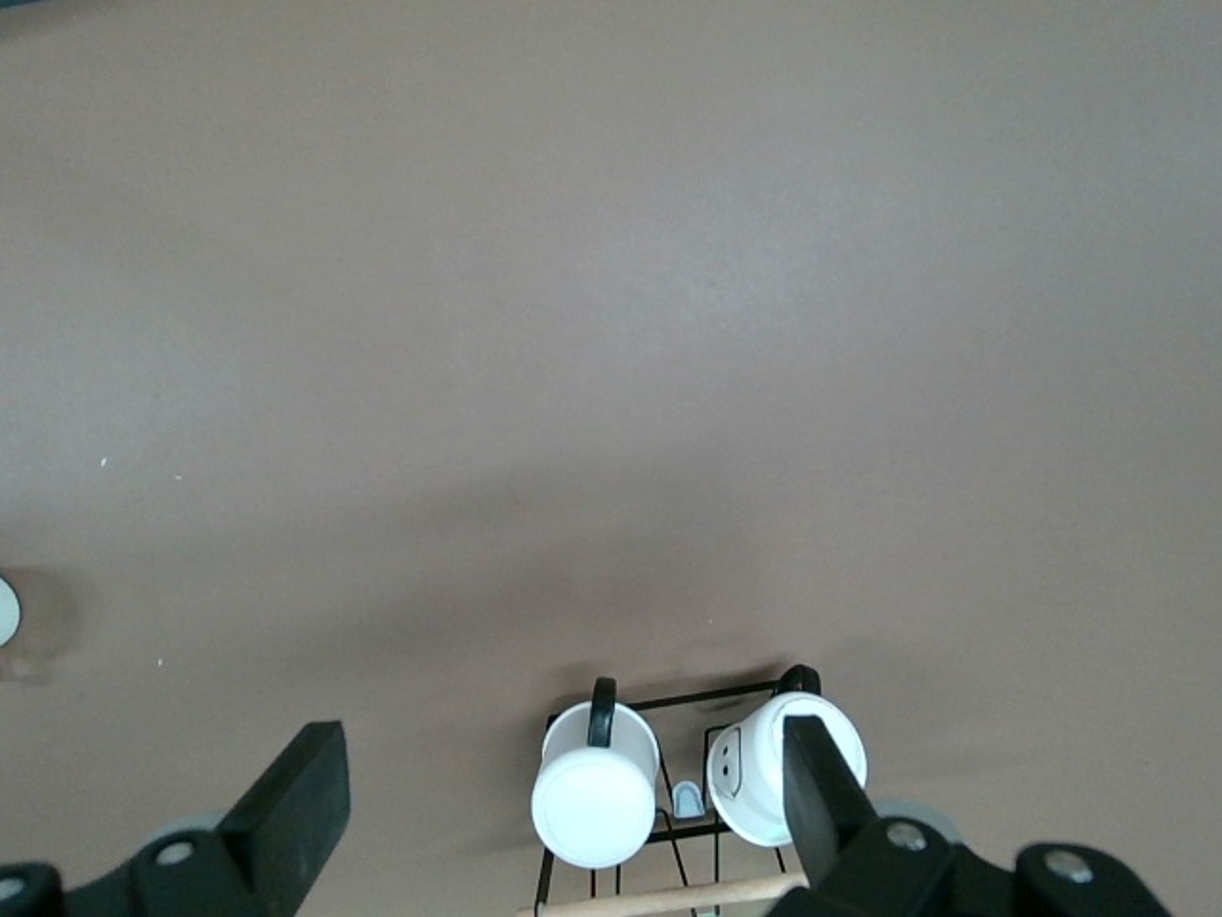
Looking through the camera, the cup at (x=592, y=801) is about 51.6 cm away.
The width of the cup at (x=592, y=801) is 8.0 cm.
